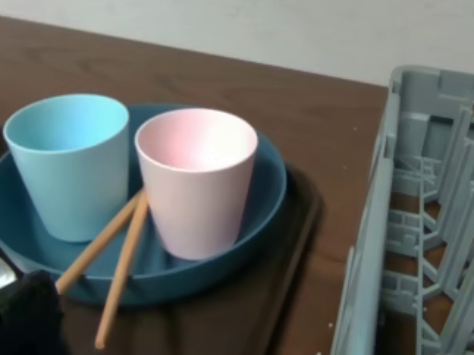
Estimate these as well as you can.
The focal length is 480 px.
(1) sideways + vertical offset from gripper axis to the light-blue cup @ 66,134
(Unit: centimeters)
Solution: left 15.0, then down 6.5
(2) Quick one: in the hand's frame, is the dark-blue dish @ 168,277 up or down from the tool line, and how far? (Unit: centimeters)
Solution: down 11.1
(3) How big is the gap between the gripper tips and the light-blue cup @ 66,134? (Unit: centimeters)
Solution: 28.2
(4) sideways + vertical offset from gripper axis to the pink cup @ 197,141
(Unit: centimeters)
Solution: left 5.7, then down 6.7
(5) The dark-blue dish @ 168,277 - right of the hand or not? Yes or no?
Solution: no
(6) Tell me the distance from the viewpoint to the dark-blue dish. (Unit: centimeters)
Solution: 26.6
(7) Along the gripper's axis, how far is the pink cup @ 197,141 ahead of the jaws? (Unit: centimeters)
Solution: 22.5
